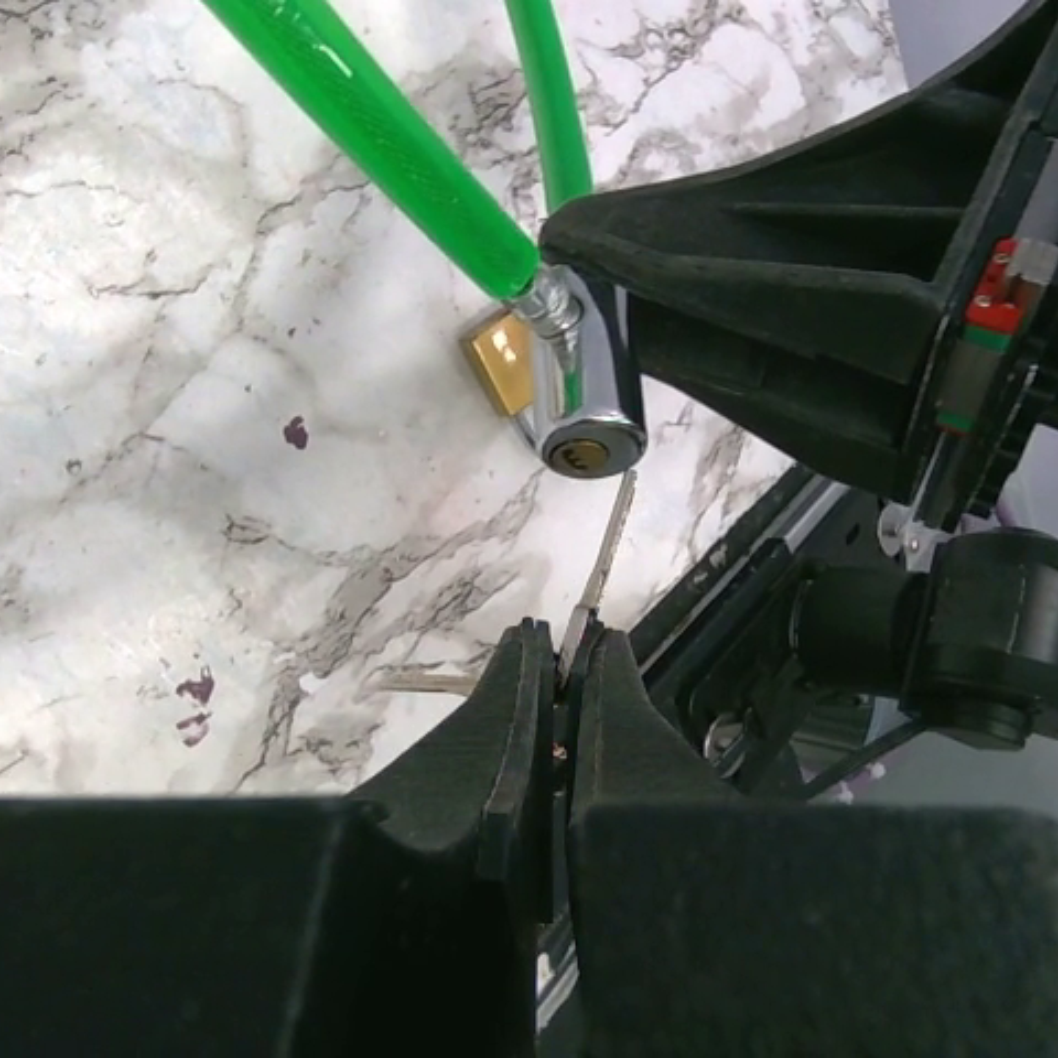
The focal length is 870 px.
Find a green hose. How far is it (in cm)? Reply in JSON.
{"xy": [303, 45], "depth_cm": 11.4}
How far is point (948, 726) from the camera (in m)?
0.355
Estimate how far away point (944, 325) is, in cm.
14.1
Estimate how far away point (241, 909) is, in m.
0.032
